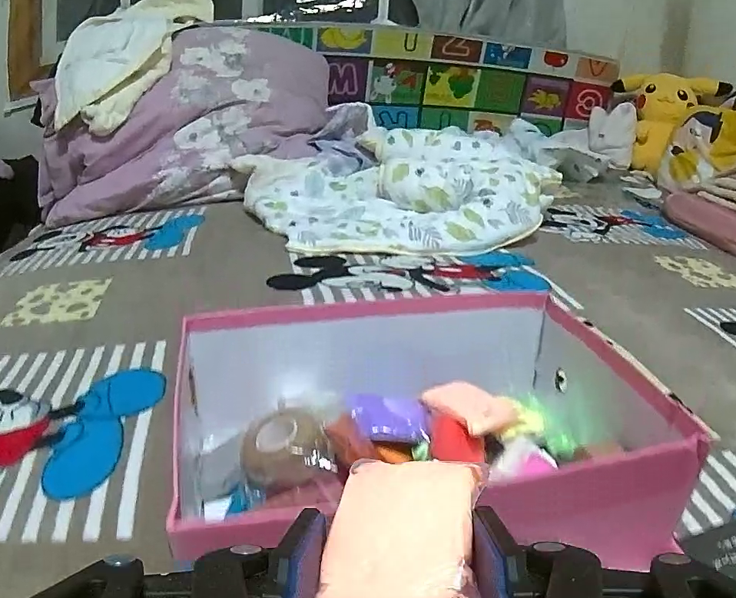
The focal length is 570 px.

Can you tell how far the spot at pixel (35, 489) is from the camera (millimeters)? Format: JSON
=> {"estimate_mm": 351}
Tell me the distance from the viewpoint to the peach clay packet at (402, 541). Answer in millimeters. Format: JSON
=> {"estimate_mm": 132}
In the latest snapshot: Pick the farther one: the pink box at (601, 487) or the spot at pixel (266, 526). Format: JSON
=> {"estimate": "pink box at (601, 487)"}
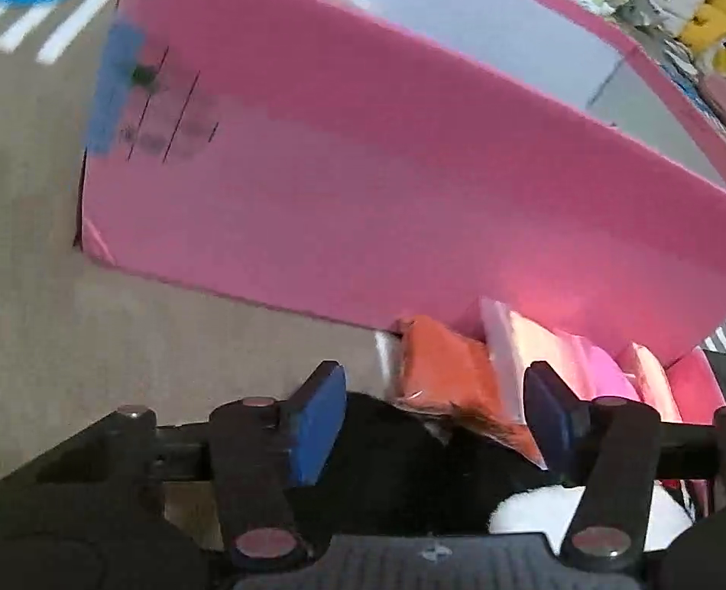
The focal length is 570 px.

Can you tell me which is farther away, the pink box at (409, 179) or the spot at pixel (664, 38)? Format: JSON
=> {"estimate": "spot at pixel (664, 38)"}
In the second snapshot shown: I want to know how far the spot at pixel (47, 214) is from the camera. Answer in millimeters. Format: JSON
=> {"estimate_mm": 171}
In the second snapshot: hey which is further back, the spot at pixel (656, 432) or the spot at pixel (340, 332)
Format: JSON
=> {"estimate": "spot at pixel (340, 332)"}
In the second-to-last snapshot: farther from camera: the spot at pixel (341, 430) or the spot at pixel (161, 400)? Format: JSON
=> {"estimate": "spot at pixel (161, 400)"}
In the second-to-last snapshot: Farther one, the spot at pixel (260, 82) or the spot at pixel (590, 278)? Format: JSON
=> {"estimate": "spot at pixel (260, 82)"}
